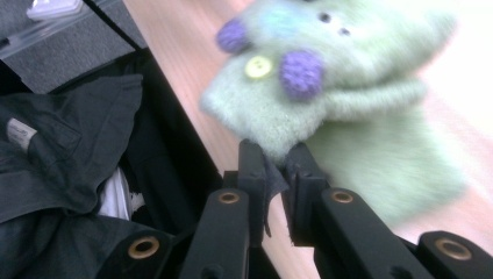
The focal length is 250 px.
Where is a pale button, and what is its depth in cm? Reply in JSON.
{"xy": [259, 65], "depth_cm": 9.1}
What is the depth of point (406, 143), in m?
0.130
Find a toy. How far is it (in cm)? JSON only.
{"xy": [315, 84], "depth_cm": 8.1}
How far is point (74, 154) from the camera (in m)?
0.246
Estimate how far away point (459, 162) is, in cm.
13.3
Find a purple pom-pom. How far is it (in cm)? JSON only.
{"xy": [301, 69], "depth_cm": 8.1}
